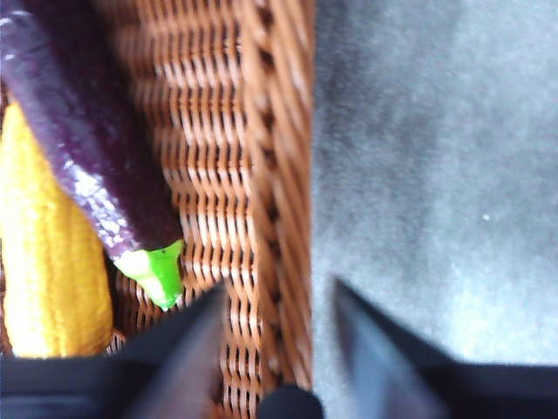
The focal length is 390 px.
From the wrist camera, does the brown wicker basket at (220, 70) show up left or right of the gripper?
I'd say left.
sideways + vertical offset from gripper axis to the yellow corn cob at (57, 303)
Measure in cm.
Move 10.1 cm left and 3.0 cm down.
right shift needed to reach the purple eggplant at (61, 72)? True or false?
false
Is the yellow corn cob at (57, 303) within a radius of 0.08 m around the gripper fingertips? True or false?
false
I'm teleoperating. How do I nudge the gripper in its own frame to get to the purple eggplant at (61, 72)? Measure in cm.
It's 8.3 cm left, 6.7 cm up and 4.0 cm forward in the gripper's frame.
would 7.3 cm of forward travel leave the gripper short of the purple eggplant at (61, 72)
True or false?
false
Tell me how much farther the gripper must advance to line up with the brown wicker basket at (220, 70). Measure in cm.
4.3 cm ahead.
